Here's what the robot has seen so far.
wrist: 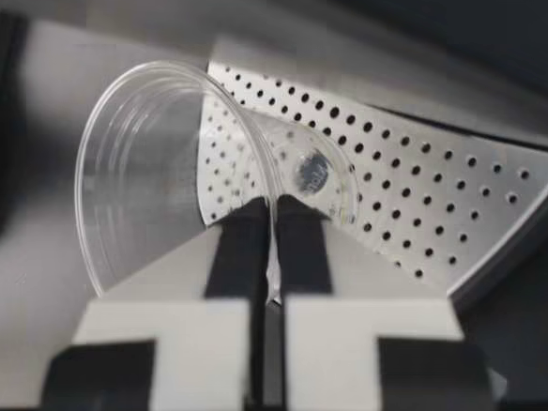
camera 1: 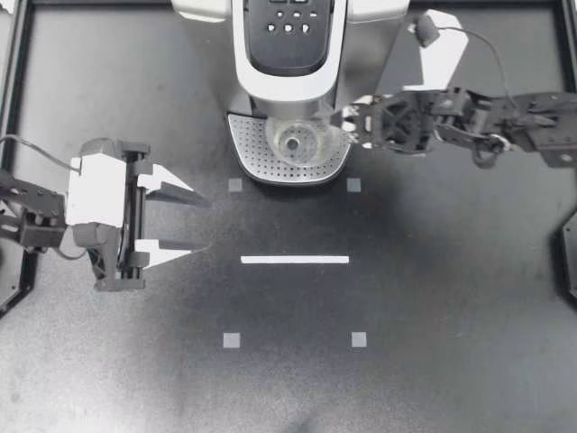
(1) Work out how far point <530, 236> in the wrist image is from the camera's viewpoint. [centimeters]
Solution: That's 19.8 centimeters.
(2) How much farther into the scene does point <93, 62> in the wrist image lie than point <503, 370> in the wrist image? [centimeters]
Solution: 23.4 centimeters.
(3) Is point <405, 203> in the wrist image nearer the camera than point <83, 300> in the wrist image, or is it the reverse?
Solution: Point <405, 203> in the wrist image is in front.
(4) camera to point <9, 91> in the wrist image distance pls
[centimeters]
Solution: Estimated at 53.2 centimeters.
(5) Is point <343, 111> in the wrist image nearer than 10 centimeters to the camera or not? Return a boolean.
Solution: False
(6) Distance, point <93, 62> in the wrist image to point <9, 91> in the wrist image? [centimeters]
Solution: 13.6 centimeters or so.
